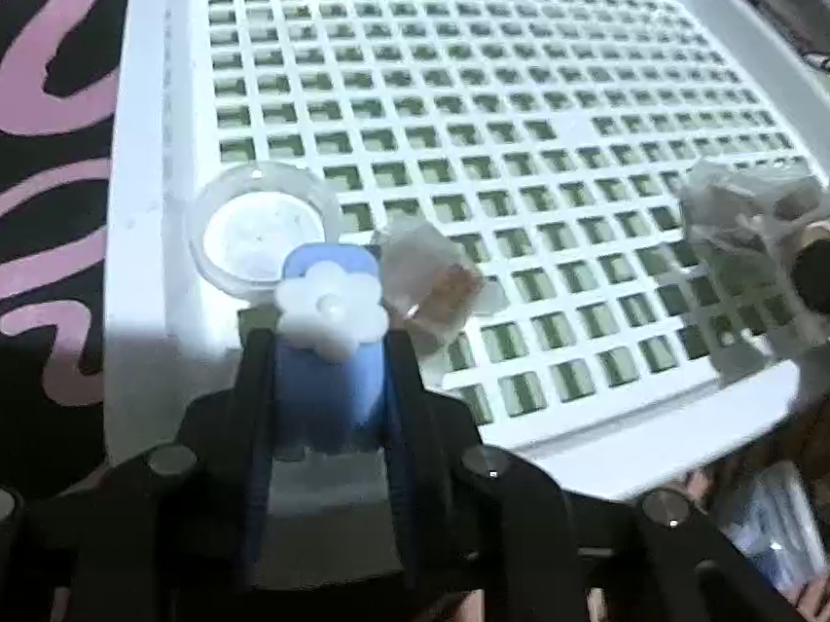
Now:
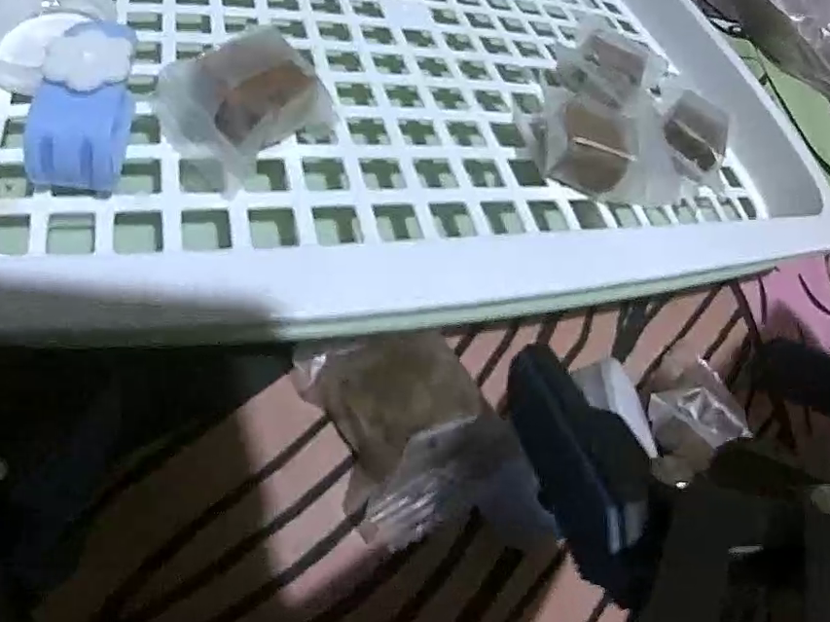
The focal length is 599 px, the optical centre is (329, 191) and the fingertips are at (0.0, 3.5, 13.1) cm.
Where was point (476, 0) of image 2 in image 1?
[624, 97]
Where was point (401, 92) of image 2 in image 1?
[594, 223]
